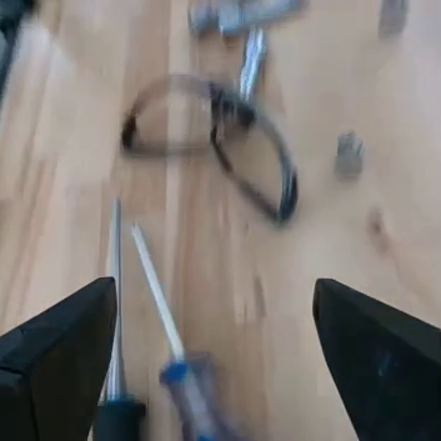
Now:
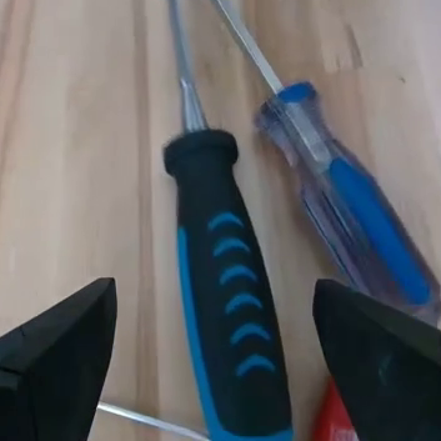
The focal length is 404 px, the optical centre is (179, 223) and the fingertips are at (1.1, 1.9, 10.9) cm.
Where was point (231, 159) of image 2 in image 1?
[138, 418]
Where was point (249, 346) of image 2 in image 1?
out of view
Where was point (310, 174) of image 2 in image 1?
[191, 437]
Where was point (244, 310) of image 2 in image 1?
out of view
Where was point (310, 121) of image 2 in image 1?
[199, 391]
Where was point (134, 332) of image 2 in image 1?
out of view
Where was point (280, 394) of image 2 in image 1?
out of view
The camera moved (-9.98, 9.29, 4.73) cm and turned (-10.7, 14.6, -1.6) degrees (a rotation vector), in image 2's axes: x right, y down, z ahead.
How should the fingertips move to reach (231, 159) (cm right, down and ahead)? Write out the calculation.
Match in image 1: (138, 418)
Lens distortion: small
Without the rotation = (138, 418) rotated by (10.7, -14.6, 1.6) degrees = (31, 337)
Disparity in x = 31 - 231 = -200 px
Pixels from centre = 31 - 179 = -148 px
Depth = (focal length * move right - pixels from centre * move ahead) / disparity = (404 * (-9.98) - (-148) * 4.73) / (-200) = (-4031.92 - (-700.04)) / (-200) = -3331.88 / (-200) = 16.7 cm
Right of the camera = (x - centre x) * depth / focal length = (231 - 179) * 16.7 / 404 = 2.1 cm
Down from the camera = (y - centre y) * depth / focal length = (159 - 223) * 16.7 / 404 = -2.6 cm
Offset = (right, down, depth) - fingertips = (2.1, -2.6, 16.7) - (1.1, 1.9, 10.9) = (1.0, -4.5, 5.8) cm
Between the fingers? no
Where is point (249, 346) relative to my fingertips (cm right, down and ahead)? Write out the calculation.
Match in image 1: out of view, so can't triangulate
Depth by eye: about 13.2 cm
Right of the camera = (x - centre x) * depth / focal length = (249 - 179) * 13.2 / 404 = 2.3 cm
Down from the camera = (y - centre y) * depth / focal length = (346 - 223) * 13.2 / 404 = 4.0 cm
Offset = (right, down, depth) - fingertips = (2.3, 4.0, 13.2) - (1.1, 1.9, 10.9) = (1.2, 2.1, 2.3) cm
Between the fingers? no
